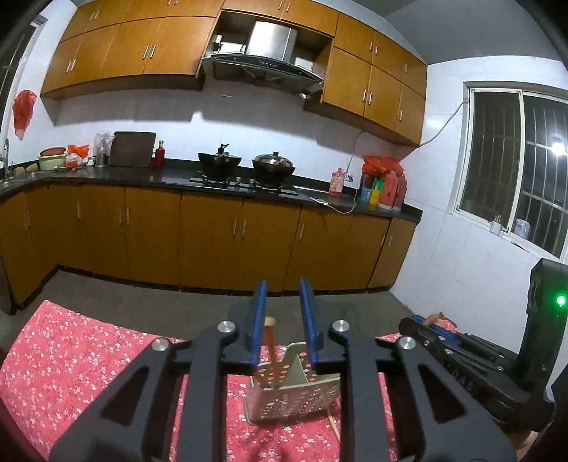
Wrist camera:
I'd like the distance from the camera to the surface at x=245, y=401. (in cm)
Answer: Approx. 26.1 cm.
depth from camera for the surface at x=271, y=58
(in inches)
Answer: Approx. 42.5 in.
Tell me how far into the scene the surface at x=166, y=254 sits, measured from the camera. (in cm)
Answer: Approx. 125.7 cm.
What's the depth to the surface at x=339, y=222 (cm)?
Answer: Approx. 150.2 cm.
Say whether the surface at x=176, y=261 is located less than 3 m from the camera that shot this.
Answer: Yes.
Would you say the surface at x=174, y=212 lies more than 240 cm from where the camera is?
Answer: No.
